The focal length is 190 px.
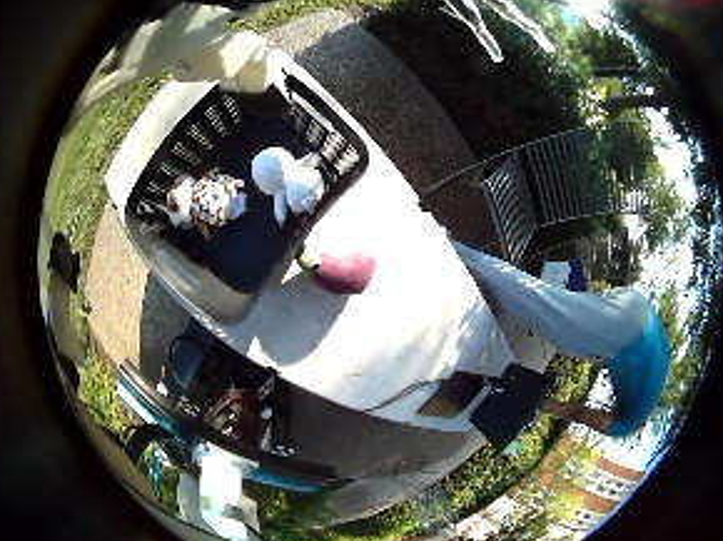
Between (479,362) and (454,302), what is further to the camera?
(479,362)

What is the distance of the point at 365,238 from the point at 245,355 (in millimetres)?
417

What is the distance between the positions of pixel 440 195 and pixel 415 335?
888 millimetres

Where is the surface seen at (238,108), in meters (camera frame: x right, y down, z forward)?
(-0.260, -0.316, 0.252)

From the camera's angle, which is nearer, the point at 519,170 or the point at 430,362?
the point at 430,362

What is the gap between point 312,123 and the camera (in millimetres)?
279

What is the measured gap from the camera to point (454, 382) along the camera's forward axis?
65.0 cm

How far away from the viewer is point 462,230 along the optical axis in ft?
3.76

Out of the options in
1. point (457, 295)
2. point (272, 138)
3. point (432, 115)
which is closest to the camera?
point (272, 138)

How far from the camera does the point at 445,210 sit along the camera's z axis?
1.07 m

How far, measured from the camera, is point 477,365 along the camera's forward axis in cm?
69.8

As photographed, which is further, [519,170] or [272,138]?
[519,170]

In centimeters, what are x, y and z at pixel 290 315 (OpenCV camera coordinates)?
(-16.3, 10.4, 41.8)

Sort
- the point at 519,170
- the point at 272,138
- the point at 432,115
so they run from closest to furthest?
the point at 272,138
the point at 519,170
the point at 432,115

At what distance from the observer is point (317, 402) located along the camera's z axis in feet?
3.48

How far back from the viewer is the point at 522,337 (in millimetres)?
1654

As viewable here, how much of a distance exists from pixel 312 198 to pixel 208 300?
0.812ft

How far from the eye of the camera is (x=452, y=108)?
93.8 centimetres

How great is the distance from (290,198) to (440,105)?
1.28 metres

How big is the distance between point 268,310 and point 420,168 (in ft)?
3.38

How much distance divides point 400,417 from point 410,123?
1465 mm

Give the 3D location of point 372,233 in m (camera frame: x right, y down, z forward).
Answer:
(0.026, -0.087, 0.437)

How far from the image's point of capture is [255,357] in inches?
16.51
